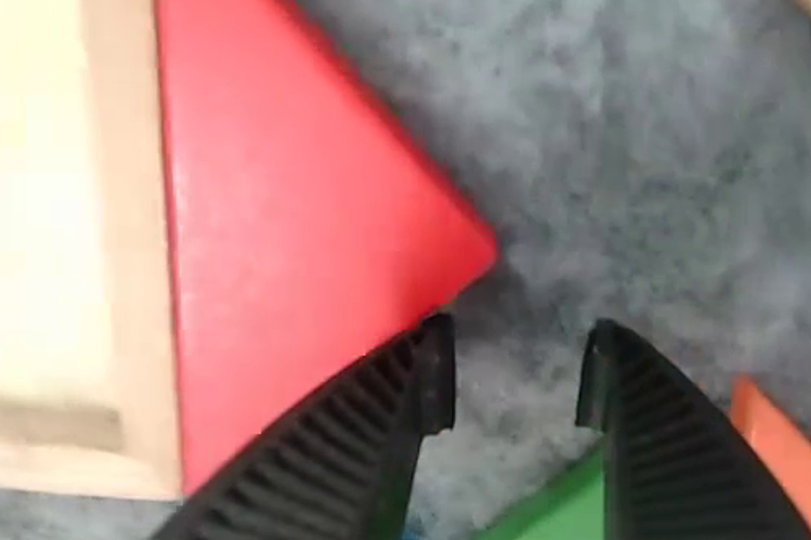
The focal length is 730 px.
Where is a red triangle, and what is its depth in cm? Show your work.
Pixel: (320, 234)
Opposite edges: (168, 184), (435, 167)
Apparent size = √((435 − 168)² + (184 − 167)²) = 268 px
True size ≈ 3.9 cm
Distance from the camera = focal length × true size ÷ apparent size = 730 × 3.9 ÷ 268 = 10.6 cm
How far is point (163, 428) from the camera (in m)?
0.120
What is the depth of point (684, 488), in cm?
8.6
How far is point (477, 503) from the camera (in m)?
0.136
